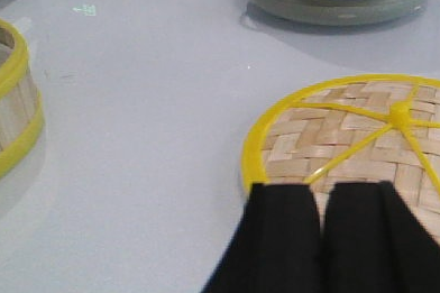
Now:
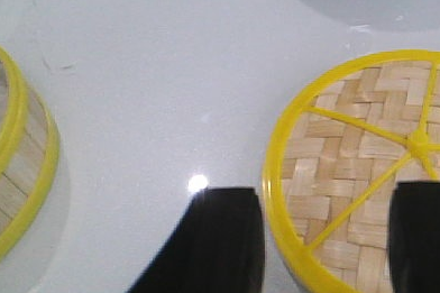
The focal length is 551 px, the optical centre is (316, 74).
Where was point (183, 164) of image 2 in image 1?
[164, 147]
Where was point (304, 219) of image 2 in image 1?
[281, 177]
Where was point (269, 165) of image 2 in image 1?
[251, 141]
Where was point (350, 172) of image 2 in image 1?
[331, 139]
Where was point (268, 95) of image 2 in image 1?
[257, 106]
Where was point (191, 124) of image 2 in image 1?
[177, 120]
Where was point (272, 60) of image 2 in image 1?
[263, 83]
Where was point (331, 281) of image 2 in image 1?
hidden
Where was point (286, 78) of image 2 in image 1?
[276, 95]
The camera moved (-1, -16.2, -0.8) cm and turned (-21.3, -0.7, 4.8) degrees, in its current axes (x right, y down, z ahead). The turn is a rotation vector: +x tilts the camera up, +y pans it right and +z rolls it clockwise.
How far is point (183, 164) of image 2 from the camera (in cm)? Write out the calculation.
In image 1: (164, 147)
Lens distortion: small
With the camera's turn undone = (164, 147) rotated by (21.3, 0.7, -4.8) degrees = (167, -48)
Disparity in y = -48 − 164 = -212 px
Pixels from centre = -48 − 74 = -122 px
Depth = (focal length × move down − pixels from centre × move ahead) ÷ disparity = (551 × (-16.2) − (-122) × (-0.8)) ÷ (-212) = (-8926.2 − 97.6) ÷ (-212) = -9023.8 ÷ (-212) = 42.6 cm
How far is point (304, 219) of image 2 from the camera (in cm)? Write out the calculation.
In image 1: (281, 177)
Lens distortion: small
With the camera's turn undone = (281, 177) rotated by (21.3, 0.7, -4.8) degrees = (288, -28)
Disparity in y = -28 − 219 = -247 px
Pixels from centre = -28 − 74 = -102 px
Depth = (focal length × move down − pixels from centre × move ahead) ÷ disparity = (551 × (-16.2) − (-102) × (-0.8)) ÷ (-247) = (-8926.2 − 81.6) ÷ (-247) = -9007.8 ÷ (-247) = 36.5 cm
